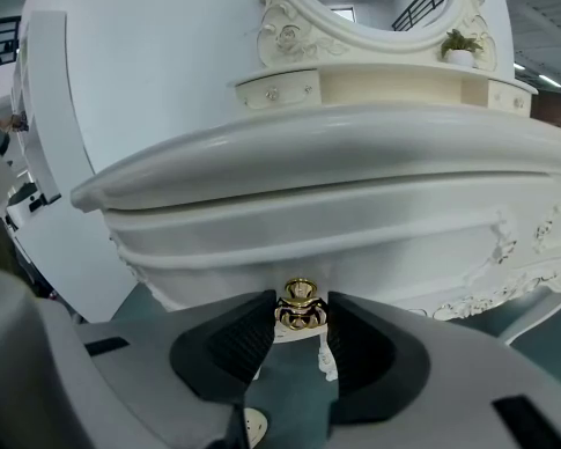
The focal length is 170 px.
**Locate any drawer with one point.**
x=395, y=254

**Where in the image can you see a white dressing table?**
x=419, y=178

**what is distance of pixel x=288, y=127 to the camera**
2.4 inches

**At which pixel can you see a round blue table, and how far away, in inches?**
There isn't a round blue table in this view.

